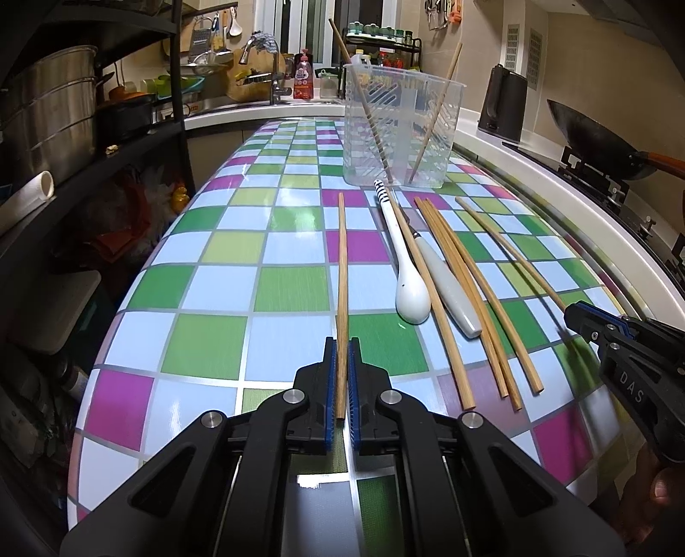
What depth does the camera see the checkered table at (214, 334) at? 13.8 centimeters
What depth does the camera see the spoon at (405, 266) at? 17.5 centimeters
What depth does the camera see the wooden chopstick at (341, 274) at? 18.4 centimeters
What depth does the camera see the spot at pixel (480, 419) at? 6.2 centimeters
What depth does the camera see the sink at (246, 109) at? 72.1 centimeters
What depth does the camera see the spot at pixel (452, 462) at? 5.9 centimeters
